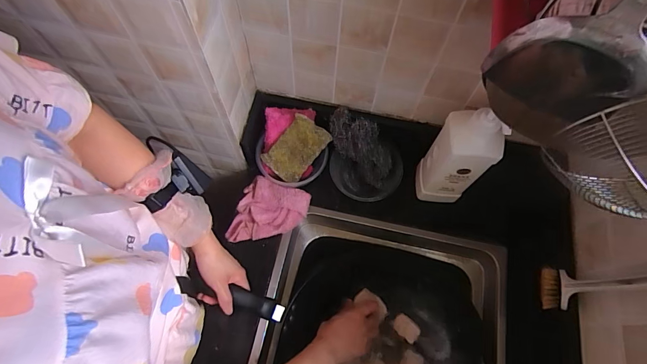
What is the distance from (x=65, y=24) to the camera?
42.6 centimetres

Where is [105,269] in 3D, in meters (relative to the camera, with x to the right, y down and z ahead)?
(-0.197, 0.079, 0.317)

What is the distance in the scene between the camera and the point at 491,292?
64.0cm

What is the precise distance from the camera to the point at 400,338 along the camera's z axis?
67.2cm

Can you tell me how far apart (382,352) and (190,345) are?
0.349 metres

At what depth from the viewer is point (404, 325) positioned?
26.74 inches

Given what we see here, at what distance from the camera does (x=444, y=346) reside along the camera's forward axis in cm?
64.9

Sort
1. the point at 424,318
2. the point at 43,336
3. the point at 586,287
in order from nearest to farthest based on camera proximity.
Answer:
the point at 43,336, the point at 586,287, the point at 424,318

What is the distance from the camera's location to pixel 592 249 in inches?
20.79

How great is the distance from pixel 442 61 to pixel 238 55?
30.9 cm

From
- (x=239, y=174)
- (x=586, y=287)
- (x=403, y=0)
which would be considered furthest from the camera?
(x=239, y=174)

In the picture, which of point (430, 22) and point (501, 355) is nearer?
point (430, 22)

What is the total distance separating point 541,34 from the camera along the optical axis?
0.753 ft

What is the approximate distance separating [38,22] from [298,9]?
1.060 feet

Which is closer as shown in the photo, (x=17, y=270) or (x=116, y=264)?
(x=17, y=270)

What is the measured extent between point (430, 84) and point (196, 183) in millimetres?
396

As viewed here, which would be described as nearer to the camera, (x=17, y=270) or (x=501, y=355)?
(x=17, y=270)

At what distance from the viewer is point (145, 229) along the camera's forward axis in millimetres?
450

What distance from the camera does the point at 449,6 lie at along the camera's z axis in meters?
0.429

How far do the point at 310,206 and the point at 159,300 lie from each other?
0.340 m

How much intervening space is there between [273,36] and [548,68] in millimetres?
397

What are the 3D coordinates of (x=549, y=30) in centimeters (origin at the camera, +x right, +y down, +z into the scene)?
(14.4, -9.7, 22.4)

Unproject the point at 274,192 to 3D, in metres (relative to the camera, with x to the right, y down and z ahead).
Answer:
(-0.093, 0.021, 0.674)
